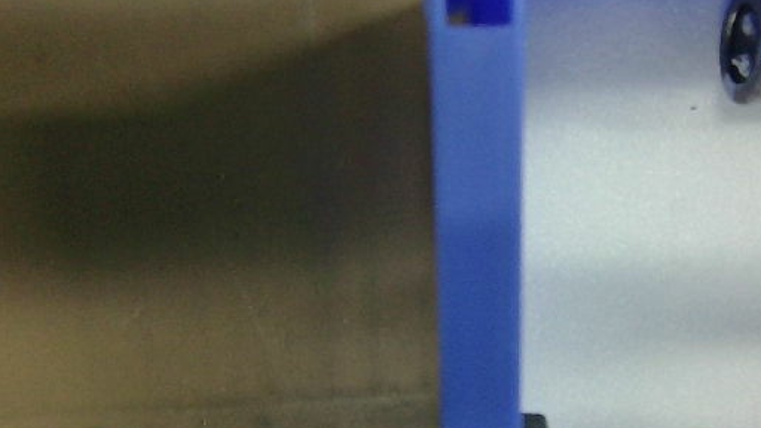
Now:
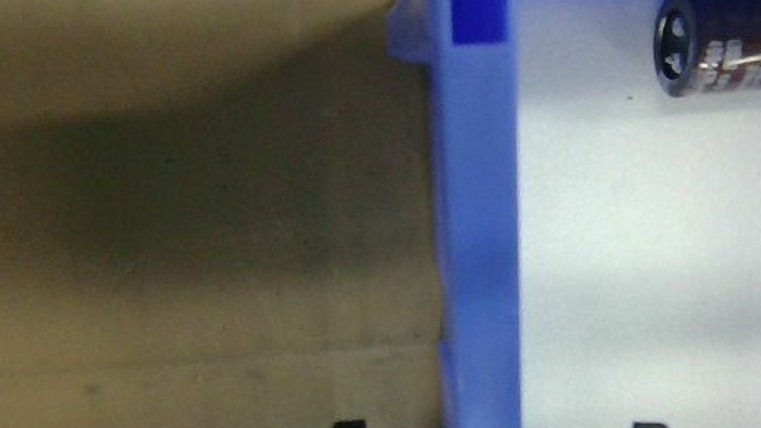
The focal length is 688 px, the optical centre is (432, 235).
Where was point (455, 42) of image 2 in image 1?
moved
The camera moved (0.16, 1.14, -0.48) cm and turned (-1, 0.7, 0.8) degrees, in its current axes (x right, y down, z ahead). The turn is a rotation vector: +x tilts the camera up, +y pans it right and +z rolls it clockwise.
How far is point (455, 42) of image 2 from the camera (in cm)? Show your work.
Same point in image 1: it moved, so can't triangulate
Depth by eye ≈ 9.6 cm
